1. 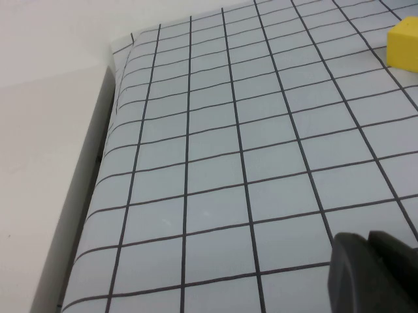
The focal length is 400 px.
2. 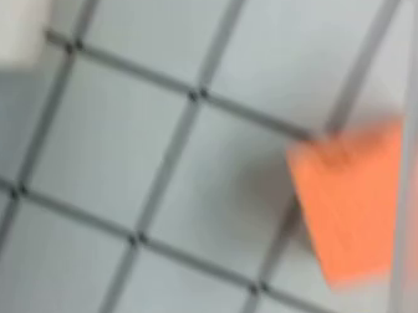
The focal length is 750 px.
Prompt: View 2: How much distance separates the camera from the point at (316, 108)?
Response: Close to 25.3 centimetres.

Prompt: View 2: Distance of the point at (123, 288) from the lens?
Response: 26.0 centimetres or so.

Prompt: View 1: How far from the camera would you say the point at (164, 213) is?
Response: 32.3 centimetres or so.

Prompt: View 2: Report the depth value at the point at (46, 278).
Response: About 26.2 centimetres from the camera.

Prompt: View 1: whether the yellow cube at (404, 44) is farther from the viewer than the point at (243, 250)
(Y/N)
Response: Y.

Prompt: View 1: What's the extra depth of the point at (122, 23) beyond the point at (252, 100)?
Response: It's 23.2 centimetres farther away.

